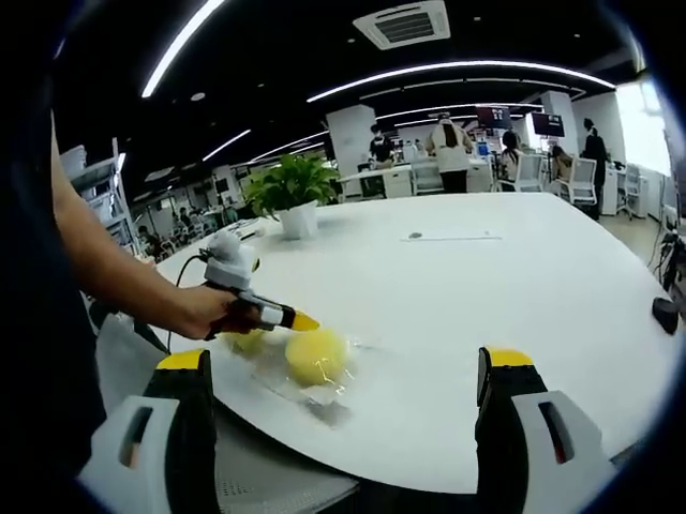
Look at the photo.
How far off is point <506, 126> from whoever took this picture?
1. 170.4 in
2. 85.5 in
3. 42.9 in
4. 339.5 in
2
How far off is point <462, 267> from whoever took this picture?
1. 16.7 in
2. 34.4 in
1
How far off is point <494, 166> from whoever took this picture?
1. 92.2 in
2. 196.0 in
1
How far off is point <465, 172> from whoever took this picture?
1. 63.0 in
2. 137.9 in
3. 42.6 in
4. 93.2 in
4
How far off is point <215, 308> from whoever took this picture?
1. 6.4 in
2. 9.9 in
2
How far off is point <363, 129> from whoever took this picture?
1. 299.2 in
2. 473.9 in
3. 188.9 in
3
